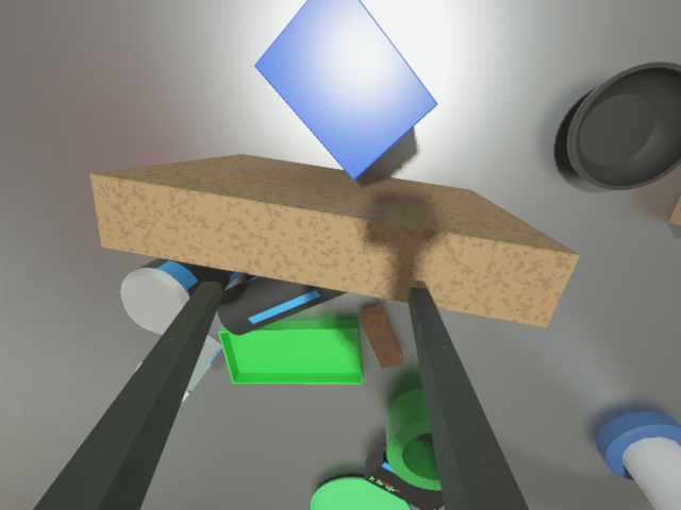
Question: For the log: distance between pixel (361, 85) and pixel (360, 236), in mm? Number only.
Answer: 75

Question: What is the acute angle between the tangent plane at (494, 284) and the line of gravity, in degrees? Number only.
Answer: 90

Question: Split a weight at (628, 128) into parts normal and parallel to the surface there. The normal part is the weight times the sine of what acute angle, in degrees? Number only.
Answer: 90

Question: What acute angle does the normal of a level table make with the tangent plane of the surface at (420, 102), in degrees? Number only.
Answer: 90

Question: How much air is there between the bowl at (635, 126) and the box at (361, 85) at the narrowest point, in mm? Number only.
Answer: 119

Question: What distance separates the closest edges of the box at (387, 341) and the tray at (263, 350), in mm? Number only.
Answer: 6

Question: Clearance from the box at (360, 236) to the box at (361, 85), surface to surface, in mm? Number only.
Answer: 10

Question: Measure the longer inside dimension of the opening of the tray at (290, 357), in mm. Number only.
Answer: 159

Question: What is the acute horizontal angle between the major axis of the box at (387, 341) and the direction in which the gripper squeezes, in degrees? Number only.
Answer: 65

